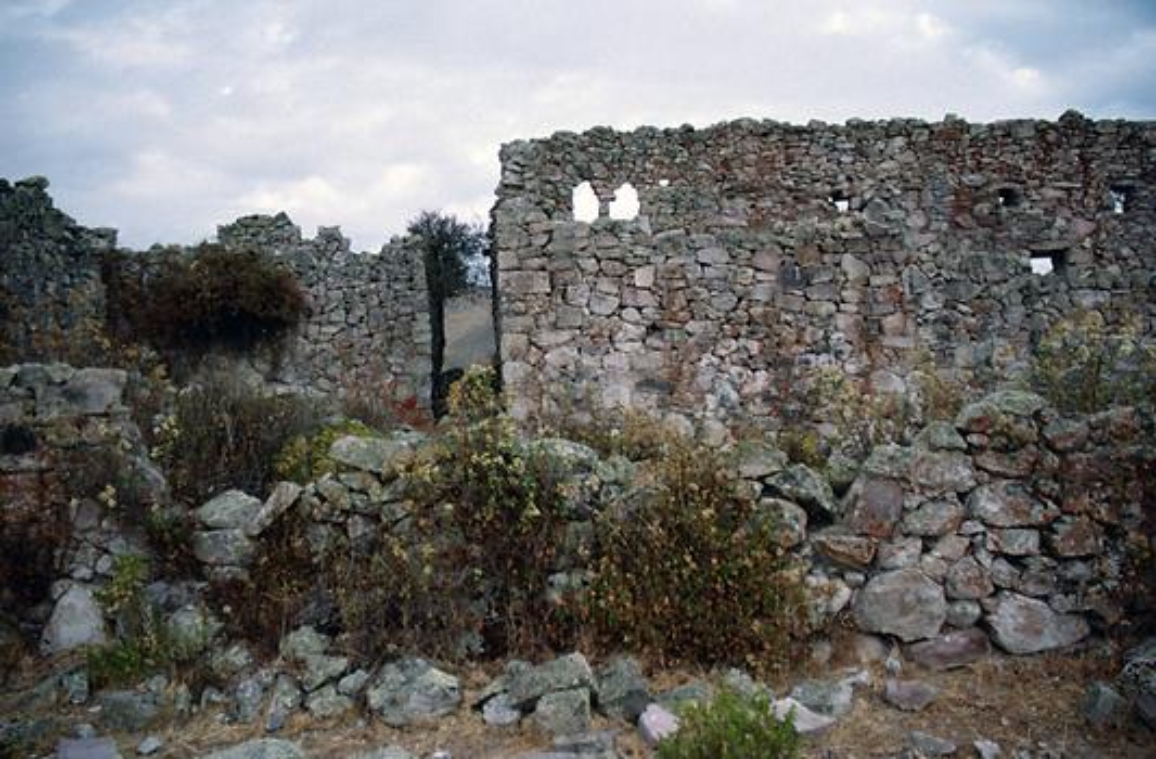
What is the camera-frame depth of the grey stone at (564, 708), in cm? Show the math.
Opposite edges: (530, 715), (590, 715)
Physical size across the view ~ 30.2 cm
Apparent size = 590 - 530 = 60 px
Focal length ~ 820 px
Depth = focal length * physical size / apparent size = 820 * 30.2 / 60 = 412.7 cm
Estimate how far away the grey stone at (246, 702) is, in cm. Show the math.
Opposite edges: (252, 675), (242, 723)
Physical size across the view ~ 26.1 cm
Apparent size = sqrt((252 - 242)**2 + (723 - 675)**2) = 49 px
Depth = focal length * physical size / apparent size = 820 * 26.1 / 49 = 436.8 cm
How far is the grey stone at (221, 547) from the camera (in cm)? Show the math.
Opposite edges: (193, 546), (256, 546)
Physical size across the view ~ 39.1 cm
Apparent size = 256 - 193 = 63 px
Depth = focal length * physical size / apparent size = 820 * 39.1 / 63 = 508.9 cm
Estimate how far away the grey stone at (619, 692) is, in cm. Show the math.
Opposite edges: (623, 654), (624, 720)
Physical size across the view ~ 34.1 cm
Apparent size = sqrt((624 - 623)**2 + (720 - 654)**2) = 66 px
Depth = focal length * physical size / apparent size = 820 * 34.1 / 66 = 423.7 cm
